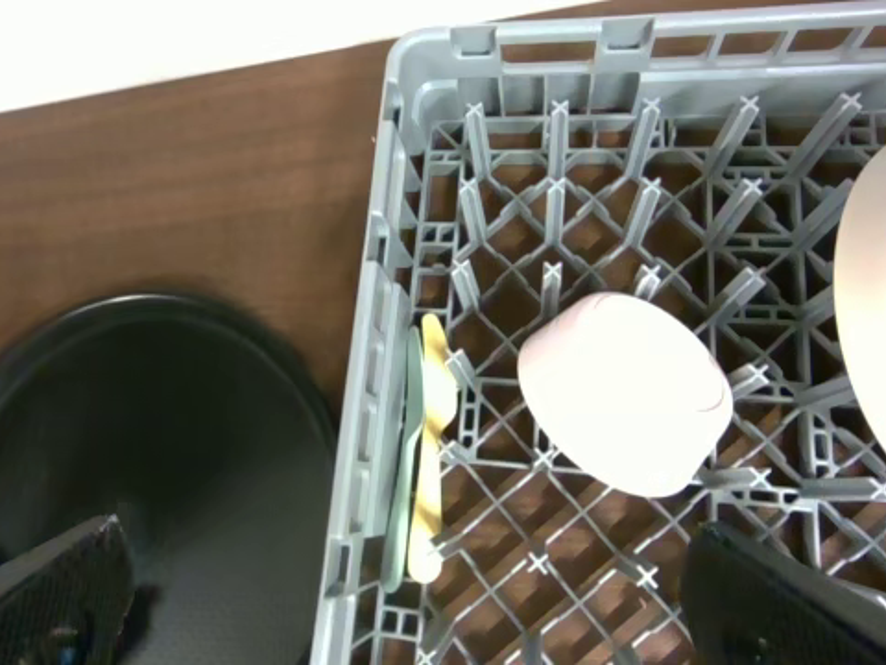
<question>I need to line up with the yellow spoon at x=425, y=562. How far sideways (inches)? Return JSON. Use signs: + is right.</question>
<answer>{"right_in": 0.4}</answer>
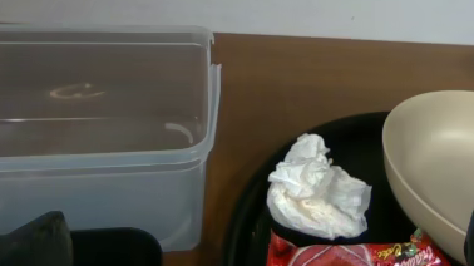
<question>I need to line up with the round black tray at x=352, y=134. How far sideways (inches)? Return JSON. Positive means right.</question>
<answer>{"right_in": 3.1}</answer>
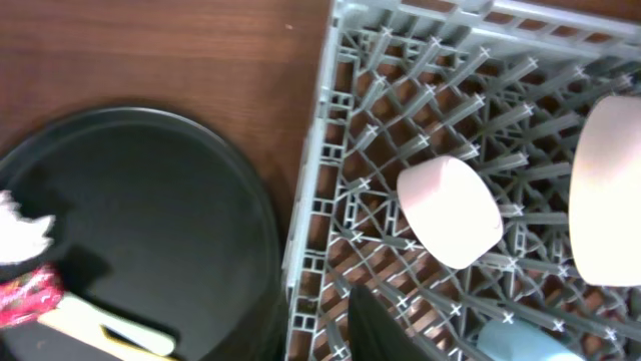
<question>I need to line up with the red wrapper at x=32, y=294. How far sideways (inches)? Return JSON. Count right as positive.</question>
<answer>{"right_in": -12.1}</answer>
